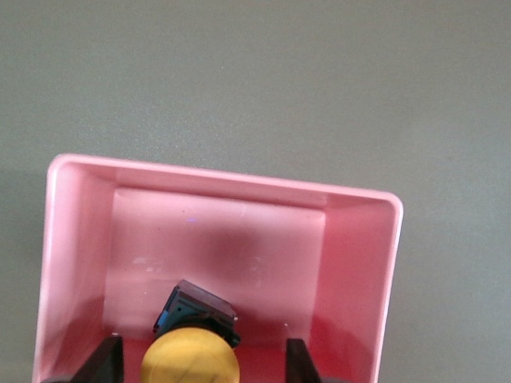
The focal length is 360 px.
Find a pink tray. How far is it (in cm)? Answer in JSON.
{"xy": [299, 253], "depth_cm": 21.9}
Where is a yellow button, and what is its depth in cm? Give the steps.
Position in the image: (190, 365)
Edge pixels: (141, 376), (239, 376)
Size in the image = 239 − 141 = 98 px
Physical size ≈ 3.7 cm
Depth = focal length × physical size / size in the image = 360 × 3.7 / 98 = 13.6 cm
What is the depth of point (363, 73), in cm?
21.6
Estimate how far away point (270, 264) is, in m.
0.218
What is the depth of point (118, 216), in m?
0.208
